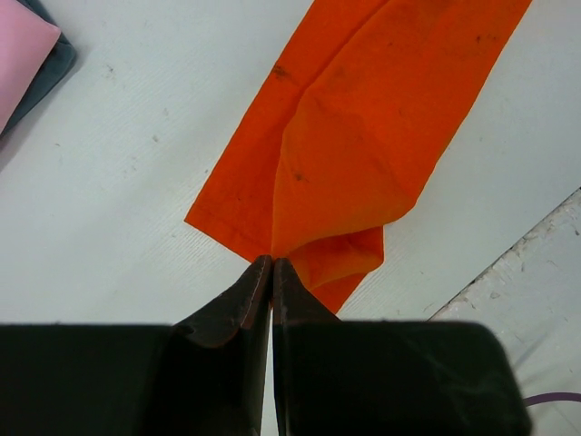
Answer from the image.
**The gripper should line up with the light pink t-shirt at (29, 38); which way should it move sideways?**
left

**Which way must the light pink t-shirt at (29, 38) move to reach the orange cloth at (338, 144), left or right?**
right

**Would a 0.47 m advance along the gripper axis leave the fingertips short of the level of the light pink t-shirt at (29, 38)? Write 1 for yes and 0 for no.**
0

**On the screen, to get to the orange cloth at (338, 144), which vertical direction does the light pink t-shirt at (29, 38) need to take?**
down

